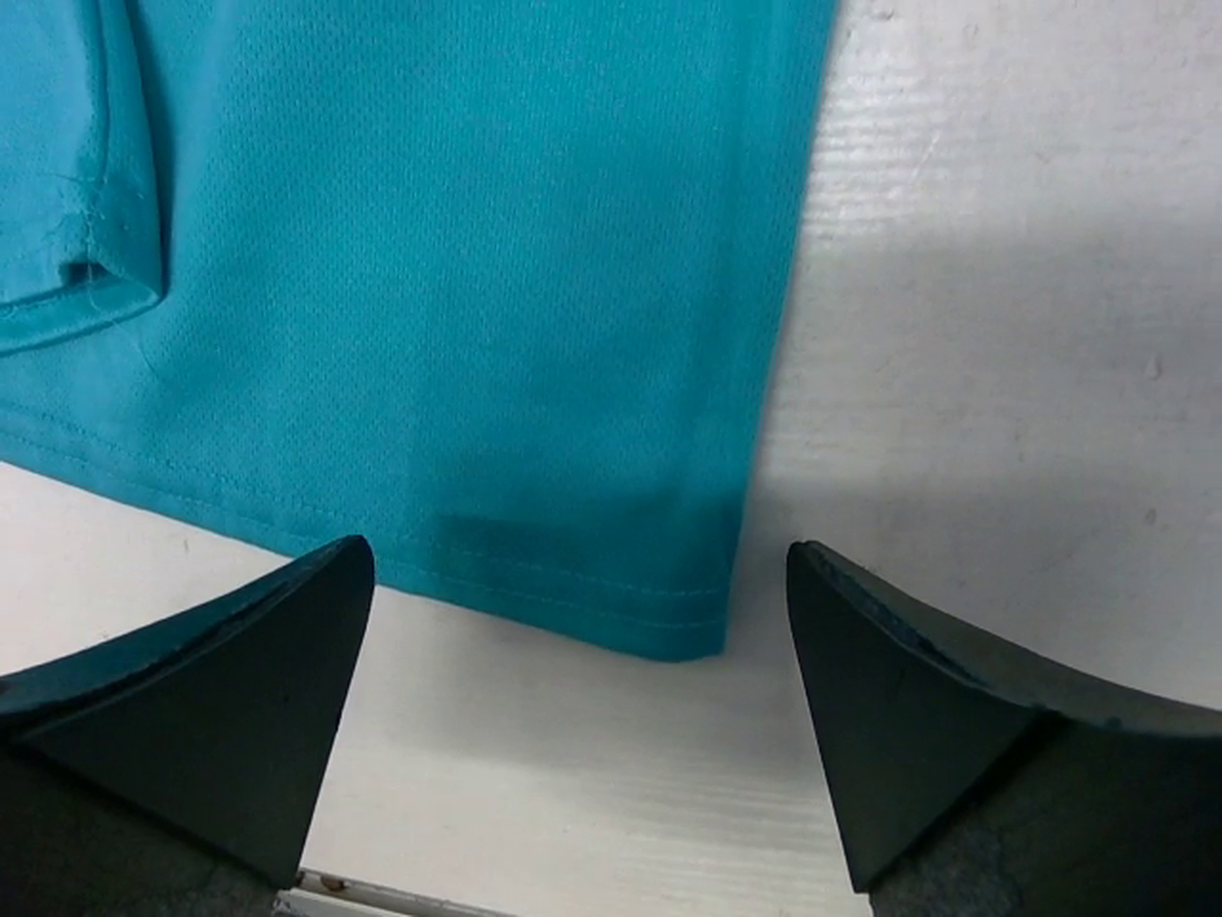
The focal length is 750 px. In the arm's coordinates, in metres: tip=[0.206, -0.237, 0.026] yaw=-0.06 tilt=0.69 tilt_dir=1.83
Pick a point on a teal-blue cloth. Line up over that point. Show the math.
Teal-blue cloth: pixel (417, 276)
Where the gripper would land: (596, 536)
Error right in the picture ~ -0.039 m
Error up in the picture ~ 0.053 m
Picture right, in the arm's axes = (cos(yaw), sin(yaw)) = (cos(-0.06), sin(-0.06)) = (0.998, -0.060)
Picture up, in the arm's axes = (-sin(yaw), cos(yaw)) = (0.060, 0.998)
Move = error right * picture right + error up * picture up = -0.039 * (0.998, -0.060) + 0.053 * (0.060, 0.998) = (-0.036, 0.055) m
Target = tip + move = (0.206, -0.237) + (-0.036, 0.055) = (0.170, -0.182) m
Length of the move = sqrt((-0.036)**2 + 0.055**2) = 0.066 m
Lined up before the move (within 0.02 m)? 0.066 >= 0.02, so no
